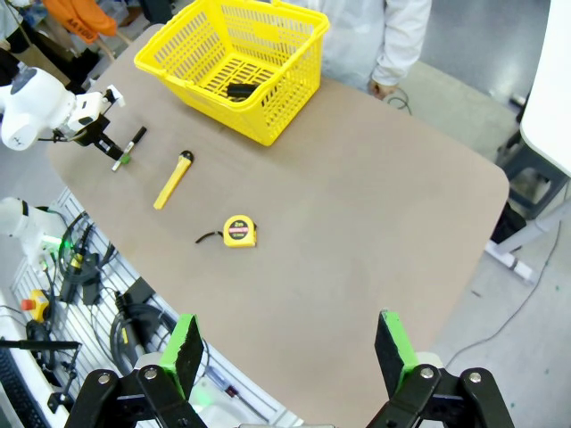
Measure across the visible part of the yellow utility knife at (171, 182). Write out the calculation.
True span: about 14.3 cm
Endpoints: (157, 208), (190, 151)
Span in the image = sqrt((190 - 157)^2 + (208 - 151)^2) = 66 px
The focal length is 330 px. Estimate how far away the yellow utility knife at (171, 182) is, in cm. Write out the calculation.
Distance = focal length * true span / span in the image = 330 * 14.3 / 66 = 71.5 cm
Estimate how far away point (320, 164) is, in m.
0.62
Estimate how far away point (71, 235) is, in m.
0.88
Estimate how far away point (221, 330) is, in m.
0.56
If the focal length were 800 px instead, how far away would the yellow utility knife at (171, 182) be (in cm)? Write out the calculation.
Distance = focal length * true span / span in the image = 800 * 14.3 / 66 = 173.3 cm
